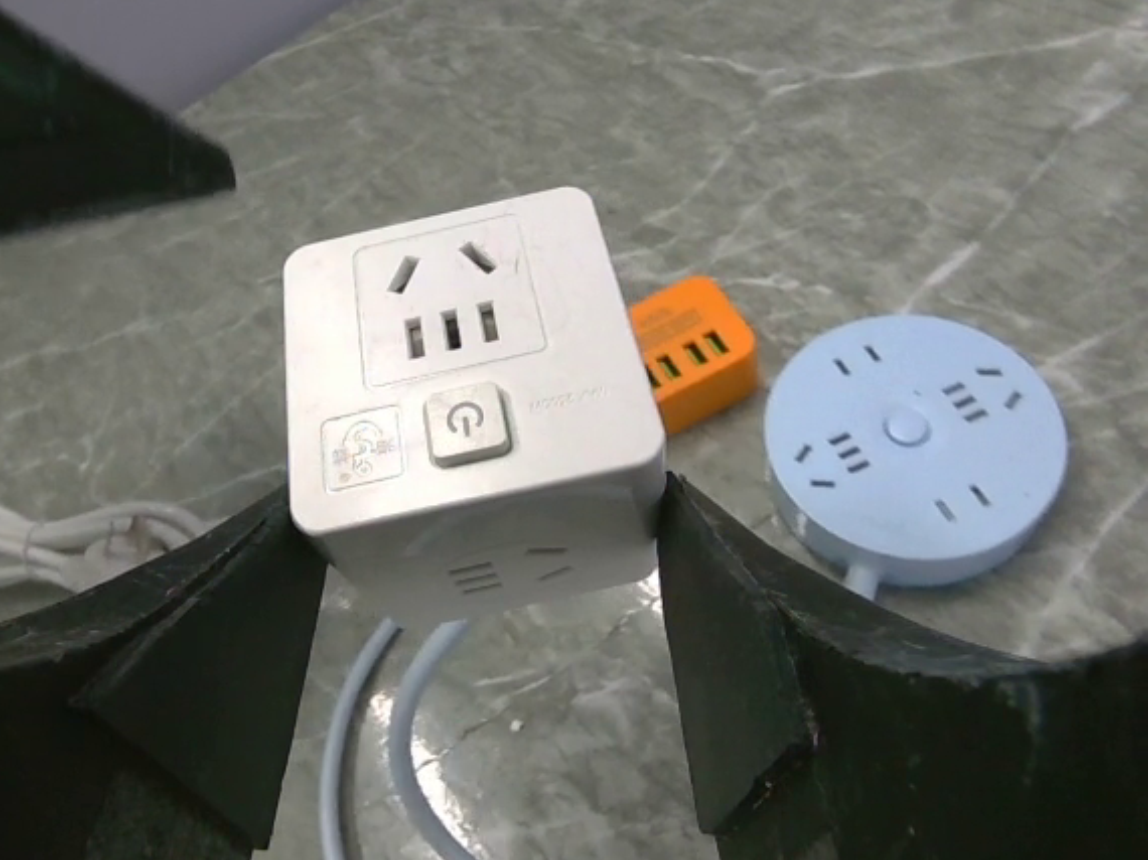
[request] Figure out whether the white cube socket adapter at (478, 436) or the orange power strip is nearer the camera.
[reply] white cube socket adapter
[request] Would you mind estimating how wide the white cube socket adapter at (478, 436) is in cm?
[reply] 5.7
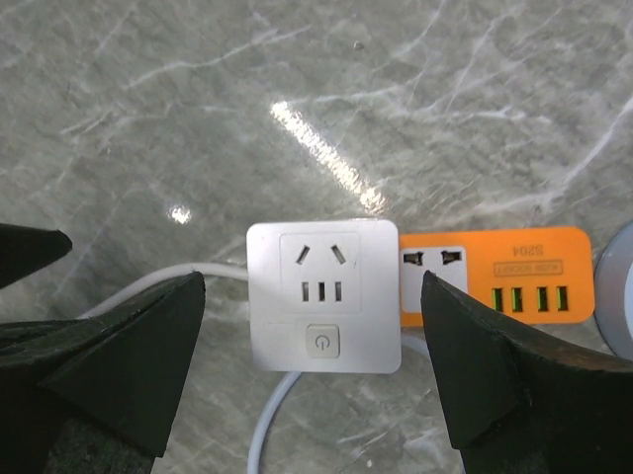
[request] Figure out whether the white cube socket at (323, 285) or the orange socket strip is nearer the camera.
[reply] white cube socket
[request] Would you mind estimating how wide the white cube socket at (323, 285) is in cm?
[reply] 5.7
